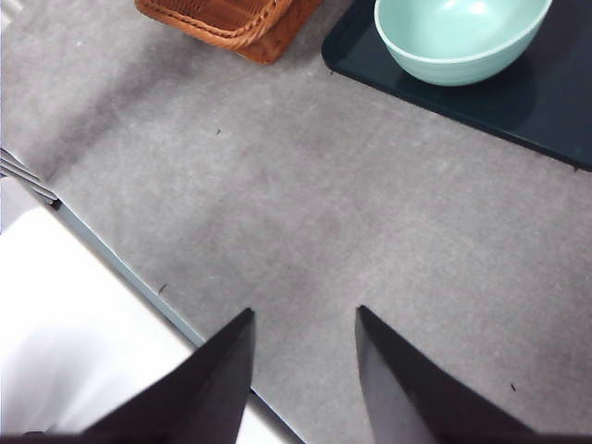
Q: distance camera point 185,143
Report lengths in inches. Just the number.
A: 16.5
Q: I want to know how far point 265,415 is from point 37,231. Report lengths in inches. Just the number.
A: 12.7
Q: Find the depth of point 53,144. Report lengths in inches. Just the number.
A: 19.4
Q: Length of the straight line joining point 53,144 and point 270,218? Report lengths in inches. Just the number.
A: 12.4
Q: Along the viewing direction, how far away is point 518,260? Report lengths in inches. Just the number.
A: 10.8
